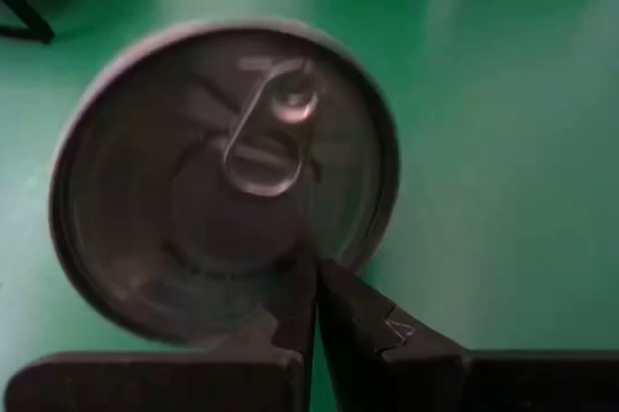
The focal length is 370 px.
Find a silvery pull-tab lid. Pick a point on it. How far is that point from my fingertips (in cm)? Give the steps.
Where the fingertips would meet: at (316, 274), depth ≈ 11.0 cm
Silvery pull-tab lid: at (228, 156), depth ≈ 10.3 cm
Ahead = object depth - fingertip depth = 10.3 - 11.0 = -0.7 cm
Right of the fingertips ≈ -2.5 cm
Down from the fingertips ≈ -3.4 cm
Straight-line distance = sqrt(ahead^2 + right^2 + down^2) = sqrt((-0.7)^2 + (-2.5)^2 + (-3.4)^2) = 4.3 cm
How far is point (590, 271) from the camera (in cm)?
11.6
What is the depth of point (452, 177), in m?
0.14
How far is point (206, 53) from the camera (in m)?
0.10
